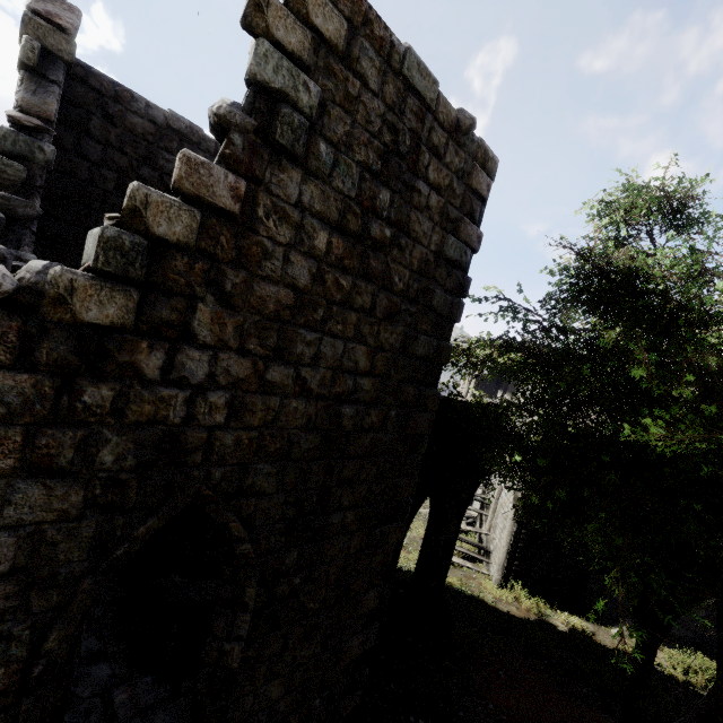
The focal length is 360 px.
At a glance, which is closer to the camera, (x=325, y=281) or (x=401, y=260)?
(x=325, y=281)

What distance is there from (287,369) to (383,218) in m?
2.38

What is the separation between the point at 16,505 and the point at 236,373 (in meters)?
1.98

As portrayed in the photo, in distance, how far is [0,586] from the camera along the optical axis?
2.86m

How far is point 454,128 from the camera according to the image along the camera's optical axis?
5.41 metres

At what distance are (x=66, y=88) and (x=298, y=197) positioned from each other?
6114 mm

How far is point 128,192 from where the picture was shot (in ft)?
9.42

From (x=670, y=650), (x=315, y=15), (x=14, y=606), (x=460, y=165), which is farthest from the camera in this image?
(x=670, y=650)

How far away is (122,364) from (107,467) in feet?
3.06

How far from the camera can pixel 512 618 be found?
38.5 feet

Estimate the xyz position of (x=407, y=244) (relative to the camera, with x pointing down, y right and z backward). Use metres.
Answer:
(-1.69, 0.66, -5.23)

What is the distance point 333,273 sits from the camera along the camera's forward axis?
14.6ft

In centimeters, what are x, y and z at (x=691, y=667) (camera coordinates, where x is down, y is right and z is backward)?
(923, 998, -1092)

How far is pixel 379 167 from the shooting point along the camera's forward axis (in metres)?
4.58

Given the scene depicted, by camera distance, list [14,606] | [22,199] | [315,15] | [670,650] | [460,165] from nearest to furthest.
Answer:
[14,606]
[315,15]
[22,199]
[460,165]
[670,650]

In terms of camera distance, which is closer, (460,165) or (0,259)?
(0,259)

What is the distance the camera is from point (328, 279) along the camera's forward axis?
4.40 meters

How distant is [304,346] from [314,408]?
33.5 inches

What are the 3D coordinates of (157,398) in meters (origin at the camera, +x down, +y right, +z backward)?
(0.34, -1.89, -3.36)

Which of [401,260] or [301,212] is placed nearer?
[301,212]

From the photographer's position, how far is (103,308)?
2891mm

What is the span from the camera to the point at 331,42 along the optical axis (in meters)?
3.76

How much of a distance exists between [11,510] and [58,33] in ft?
21.4
